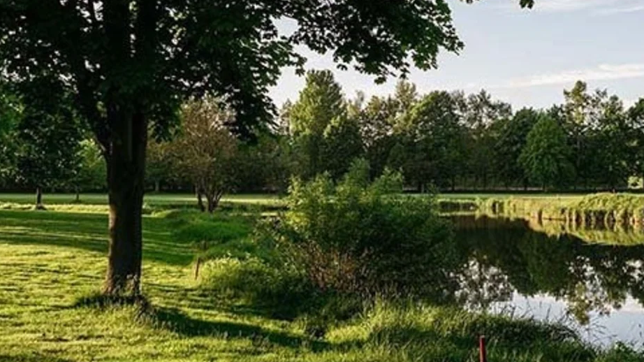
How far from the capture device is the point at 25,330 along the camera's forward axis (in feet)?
39.0

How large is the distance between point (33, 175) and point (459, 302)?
4003cm

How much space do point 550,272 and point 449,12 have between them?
47.4 ft

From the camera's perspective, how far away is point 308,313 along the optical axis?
46.6 ft

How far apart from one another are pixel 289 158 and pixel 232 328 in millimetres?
59353

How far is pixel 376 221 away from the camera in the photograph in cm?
1783

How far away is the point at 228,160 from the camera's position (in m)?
49.2

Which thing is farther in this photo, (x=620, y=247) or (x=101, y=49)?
(x=620, y=247)

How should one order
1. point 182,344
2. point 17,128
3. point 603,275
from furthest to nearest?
1. point 603,275
2. point 17,128
3. point 182,344

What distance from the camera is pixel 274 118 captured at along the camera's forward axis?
14507 millimetres

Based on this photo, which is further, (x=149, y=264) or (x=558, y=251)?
(x=558, y=251)

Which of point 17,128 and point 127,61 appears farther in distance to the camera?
point 17,128

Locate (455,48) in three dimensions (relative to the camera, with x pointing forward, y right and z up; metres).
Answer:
(14.73, 2.79, 2.76)

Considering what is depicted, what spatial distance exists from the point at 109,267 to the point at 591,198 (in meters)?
39.4

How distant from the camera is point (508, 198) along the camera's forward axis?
193 feet

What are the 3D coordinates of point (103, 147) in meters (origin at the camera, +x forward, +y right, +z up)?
(14.25, -4.01, 0.65)

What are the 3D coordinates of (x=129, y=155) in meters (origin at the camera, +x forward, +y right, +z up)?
(14.03, -3.48, 0.50)

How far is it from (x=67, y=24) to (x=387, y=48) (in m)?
5.41

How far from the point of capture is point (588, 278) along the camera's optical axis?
2395 centimetres

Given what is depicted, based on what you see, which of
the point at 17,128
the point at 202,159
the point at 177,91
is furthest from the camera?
the point at 202,159

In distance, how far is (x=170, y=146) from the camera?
48086mm

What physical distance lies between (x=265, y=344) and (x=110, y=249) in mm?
4607

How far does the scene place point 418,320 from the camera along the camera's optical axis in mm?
12185
